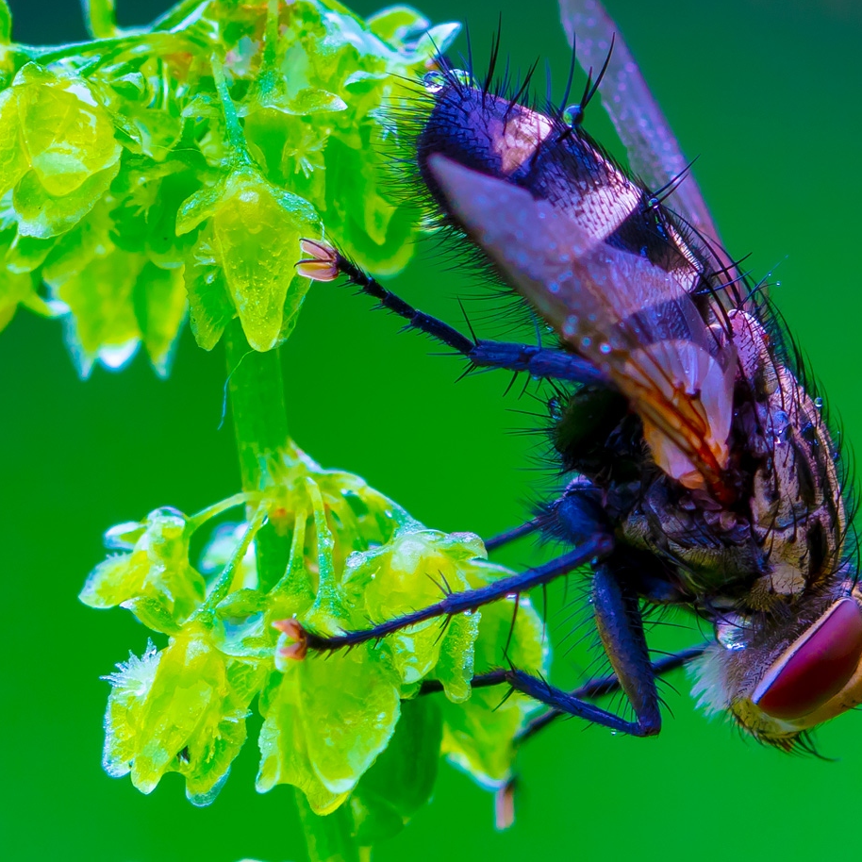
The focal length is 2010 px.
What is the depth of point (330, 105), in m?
0.027
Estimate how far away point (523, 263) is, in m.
0.028
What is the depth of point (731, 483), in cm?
3.2
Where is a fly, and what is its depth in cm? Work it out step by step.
Location: (652, 411)
Edges: (492, 51), (793, 745)
Size in pixels = √((793 − 492)² + (745 − 51)²) = 756 px
Real size ≈ 1.2 cm
Depth = focal length × real size ÷ size in pixels = 2010 × 1.2 ÷ 756 = 3.2 cm
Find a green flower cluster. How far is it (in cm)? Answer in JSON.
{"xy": [314, 694], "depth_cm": 2.7}
